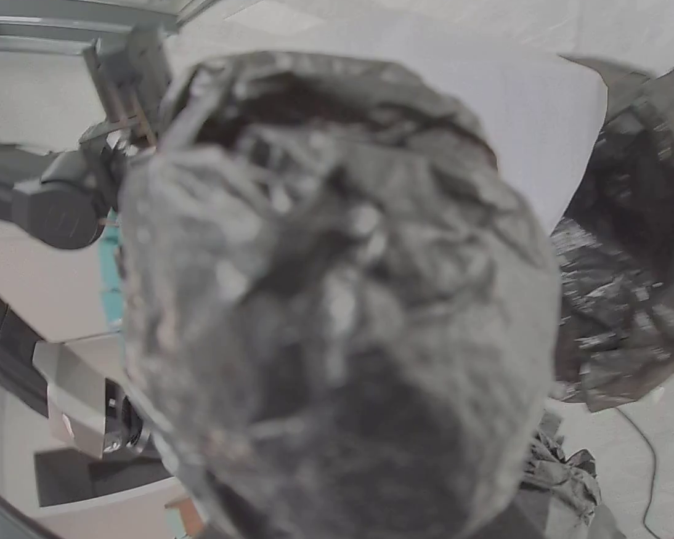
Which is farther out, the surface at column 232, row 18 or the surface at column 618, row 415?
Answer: the surface at column 232, row 18
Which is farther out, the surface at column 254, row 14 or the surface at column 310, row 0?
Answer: the surface at column 254, row 14
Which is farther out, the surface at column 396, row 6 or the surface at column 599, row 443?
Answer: the surface at column 396, row 6
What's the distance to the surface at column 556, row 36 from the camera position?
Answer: ~11.6 inches
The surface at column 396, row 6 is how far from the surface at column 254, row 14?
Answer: ~28.6 inches
